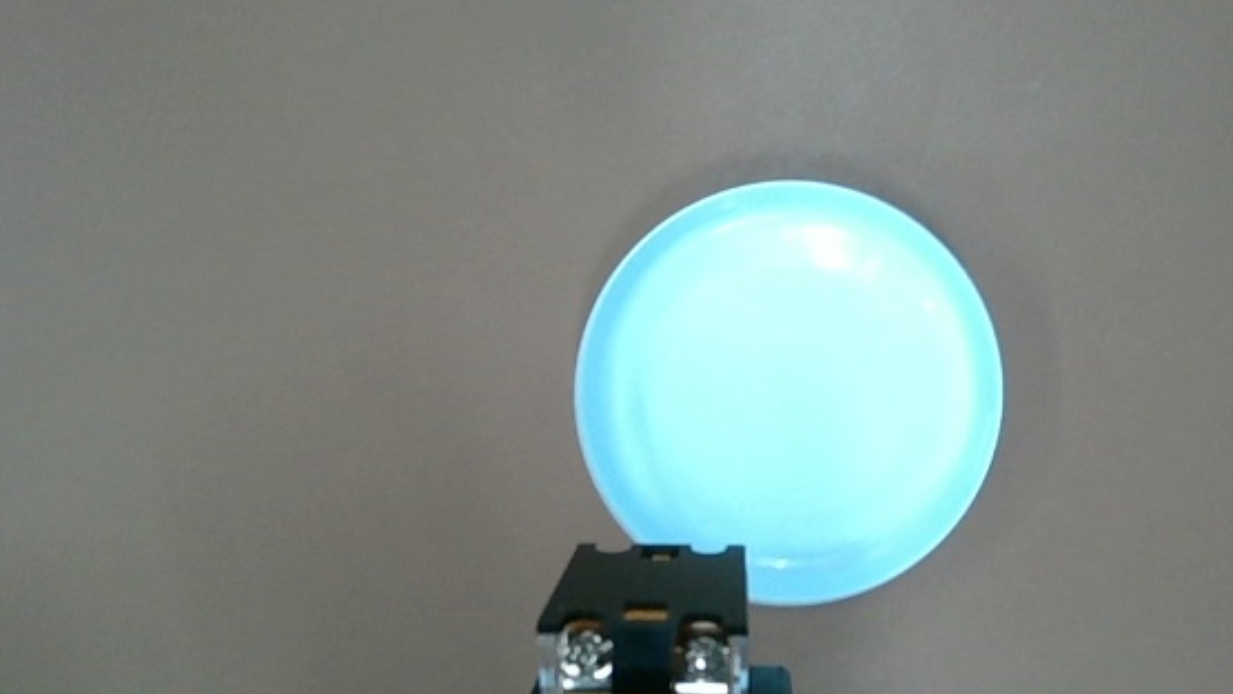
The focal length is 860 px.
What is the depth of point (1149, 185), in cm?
37.3
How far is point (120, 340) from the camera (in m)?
0.416
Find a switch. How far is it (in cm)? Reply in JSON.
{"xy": [646, 686], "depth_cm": 11.9}
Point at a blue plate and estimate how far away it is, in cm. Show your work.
Pixel: (786, 386)
Endpoints: (601, 290), (980, 484)
Span in the image = √((980 - 601)² + (484 - 290)²) = 426 px
Actual span ≈ 18.8 cm
Depth = focal length × actual span / span in the image = 860 × 18.8 / 426 = 38.0 cm
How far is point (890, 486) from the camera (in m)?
0.390
